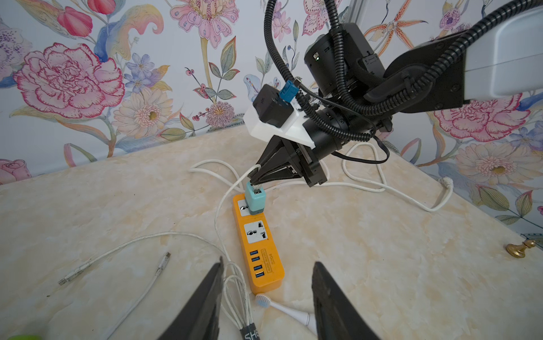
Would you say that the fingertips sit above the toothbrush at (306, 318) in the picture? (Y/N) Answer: Y.
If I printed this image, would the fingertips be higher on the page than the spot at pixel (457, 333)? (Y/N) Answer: Y.
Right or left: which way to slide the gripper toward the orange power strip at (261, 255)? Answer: From what I can see, left.
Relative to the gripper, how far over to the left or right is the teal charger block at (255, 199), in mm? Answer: That's 22 mm left.
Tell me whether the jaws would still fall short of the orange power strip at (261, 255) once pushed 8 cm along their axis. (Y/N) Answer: Y
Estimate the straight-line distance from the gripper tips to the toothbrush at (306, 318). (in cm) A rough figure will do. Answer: Around 24 cm, I'd say.
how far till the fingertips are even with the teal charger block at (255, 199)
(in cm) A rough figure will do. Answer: 20 cm.
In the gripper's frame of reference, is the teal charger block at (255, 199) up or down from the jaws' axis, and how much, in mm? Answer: Shift 100 mm down.
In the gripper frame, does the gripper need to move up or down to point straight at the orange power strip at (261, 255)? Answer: Shift down.
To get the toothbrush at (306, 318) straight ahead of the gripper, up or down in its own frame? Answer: You'd move down.
